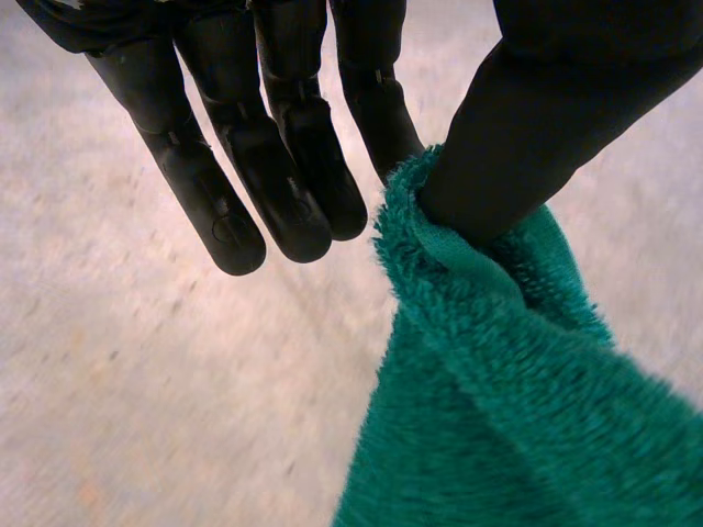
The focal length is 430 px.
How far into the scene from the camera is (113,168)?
2.439 feet

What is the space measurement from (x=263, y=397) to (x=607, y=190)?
774 millimetres

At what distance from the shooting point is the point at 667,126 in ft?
3.245

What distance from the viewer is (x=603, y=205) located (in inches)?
33.19

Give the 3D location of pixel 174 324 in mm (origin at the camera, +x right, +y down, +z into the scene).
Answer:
(-258, 83, 620)

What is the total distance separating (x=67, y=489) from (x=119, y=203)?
16.69 inches

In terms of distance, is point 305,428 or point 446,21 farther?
point 446,21

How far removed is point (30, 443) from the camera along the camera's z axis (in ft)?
1.723

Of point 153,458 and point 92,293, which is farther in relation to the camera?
point 92,293

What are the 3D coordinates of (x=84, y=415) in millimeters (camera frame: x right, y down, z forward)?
(-344, 190, 547)

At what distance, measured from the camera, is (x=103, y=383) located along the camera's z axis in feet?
1.867

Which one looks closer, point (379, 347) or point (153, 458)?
point (153, 458)

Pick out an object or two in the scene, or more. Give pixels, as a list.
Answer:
- towel (517, 373)

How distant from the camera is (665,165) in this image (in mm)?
923

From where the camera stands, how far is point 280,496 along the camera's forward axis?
0.529m

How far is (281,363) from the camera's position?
0.612m

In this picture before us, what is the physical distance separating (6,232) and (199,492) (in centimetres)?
49.8

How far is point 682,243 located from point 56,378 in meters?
1.072
